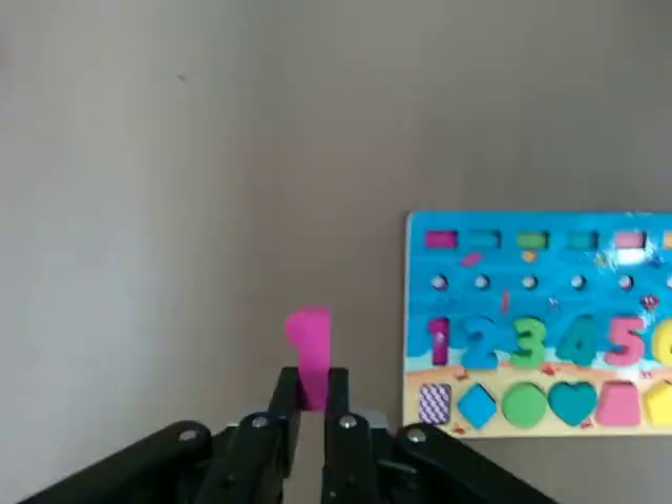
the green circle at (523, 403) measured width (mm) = 35
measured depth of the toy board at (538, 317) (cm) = 31.1
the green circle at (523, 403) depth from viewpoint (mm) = 313
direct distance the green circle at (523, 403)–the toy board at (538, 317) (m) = 0.068
